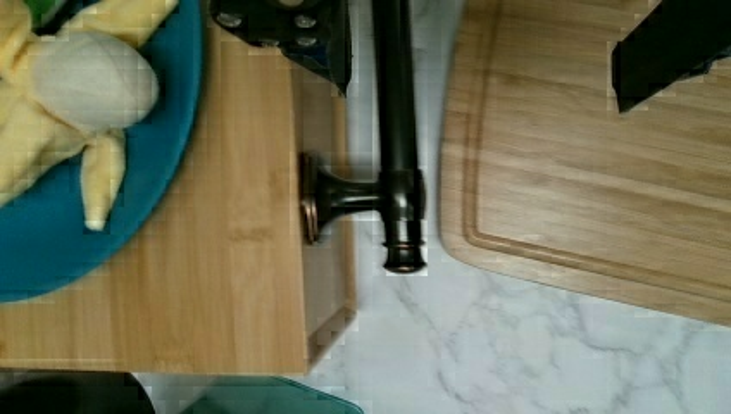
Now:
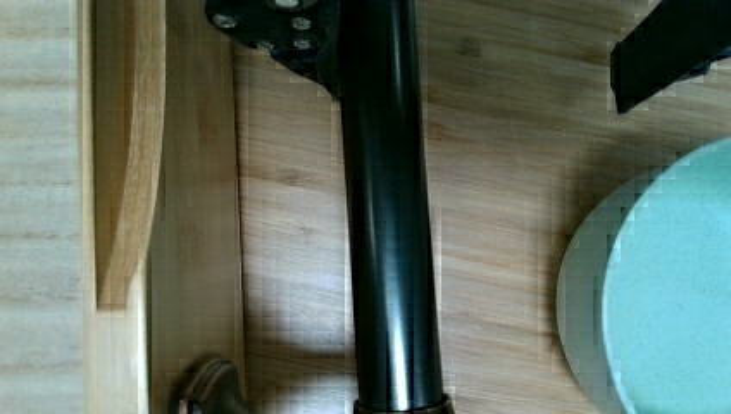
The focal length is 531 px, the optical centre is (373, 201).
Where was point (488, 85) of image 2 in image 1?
out of view
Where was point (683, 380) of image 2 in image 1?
out of view
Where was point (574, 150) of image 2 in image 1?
out of view
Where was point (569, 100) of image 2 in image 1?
out of view
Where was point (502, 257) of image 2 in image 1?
out of view
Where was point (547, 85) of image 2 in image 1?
out of view
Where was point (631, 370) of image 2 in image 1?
out of view
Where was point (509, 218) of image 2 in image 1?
out of view
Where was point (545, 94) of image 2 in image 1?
out of view
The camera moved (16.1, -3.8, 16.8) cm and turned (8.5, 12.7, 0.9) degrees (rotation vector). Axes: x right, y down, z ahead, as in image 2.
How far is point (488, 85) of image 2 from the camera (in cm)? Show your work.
In image 1: out of view, so can't triangulate
Depth ≈ 21.9 cm
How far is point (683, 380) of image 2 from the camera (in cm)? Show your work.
In image 1: out of view, so can't triangulate
Depth ≈ 20.7 cm
